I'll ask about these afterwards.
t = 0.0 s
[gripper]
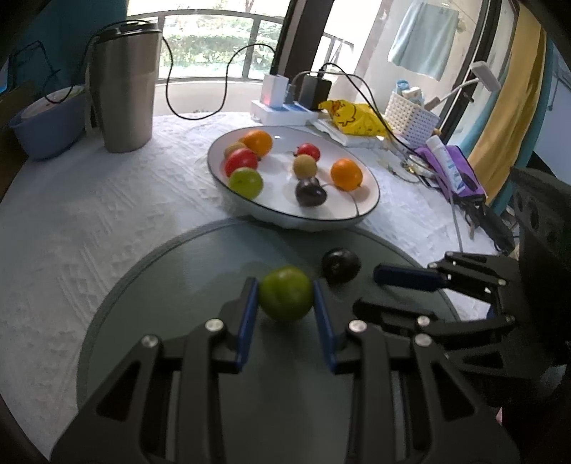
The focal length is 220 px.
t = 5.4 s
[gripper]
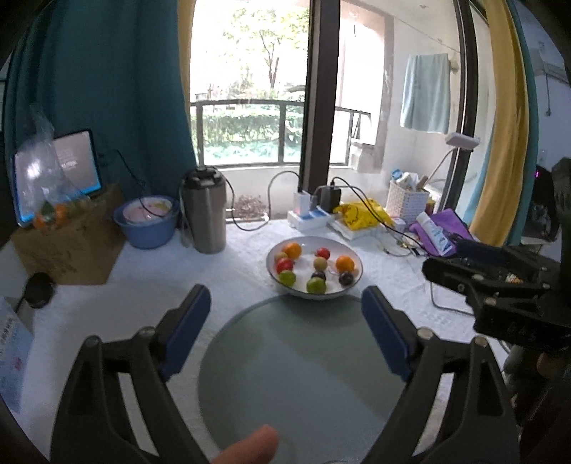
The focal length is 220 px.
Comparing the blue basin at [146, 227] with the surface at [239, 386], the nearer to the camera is the surface at [239, 386].
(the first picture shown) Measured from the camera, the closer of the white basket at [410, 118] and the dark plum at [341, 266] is the dark plum.
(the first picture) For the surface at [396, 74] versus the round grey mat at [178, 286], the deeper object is the surface at [396, 74].
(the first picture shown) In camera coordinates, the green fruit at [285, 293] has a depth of 110 mm.
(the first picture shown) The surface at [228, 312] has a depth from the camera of 90 mm.
